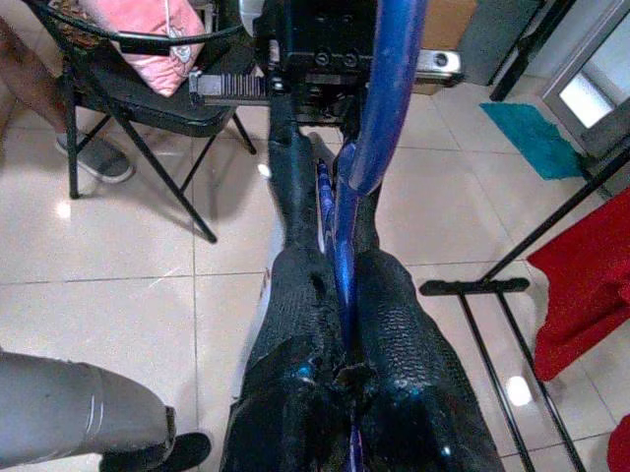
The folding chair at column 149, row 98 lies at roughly 85.1 centimetres from the camera.
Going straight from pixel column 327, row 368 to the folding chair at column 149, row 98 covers 91.8 centimetres.
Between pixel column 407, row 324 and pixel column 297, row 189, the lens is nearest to pixel column 407, row 324.
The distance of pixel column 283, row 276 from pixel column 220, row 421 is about 88.3 centimetres.
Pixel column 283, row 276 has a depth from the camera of 7.8 centimetres.
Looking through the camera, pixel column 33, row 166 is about 110.5 centimetres away.
